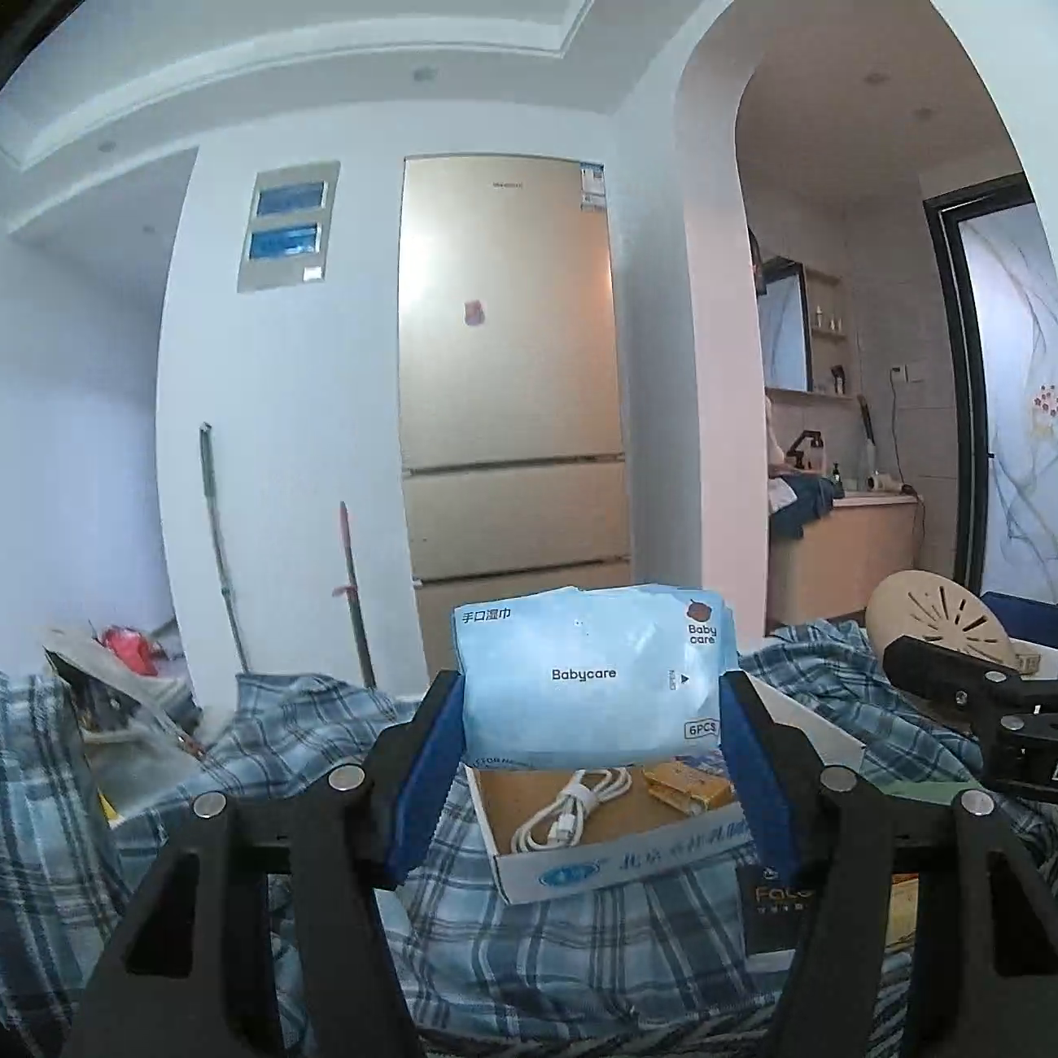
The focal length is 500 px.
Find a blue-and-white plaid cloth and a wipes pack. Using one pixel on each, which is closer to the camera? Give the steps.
Blue-and-white plaid cloth: pixel (640, 968), depth ≈ 17.2 cm
Wipes pack: pixel (576, 677), depth ≈ 11.7 cm
Depths: 11.7 < 17.2
Closer: wipes pack
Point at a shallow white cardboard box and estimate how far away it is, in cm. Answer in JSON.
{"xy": [562, 872], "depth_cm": 21.4}
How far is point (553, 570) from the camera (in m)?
1.173
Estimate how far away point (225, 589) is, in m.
1.332
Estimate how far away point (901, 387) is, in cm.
184.7
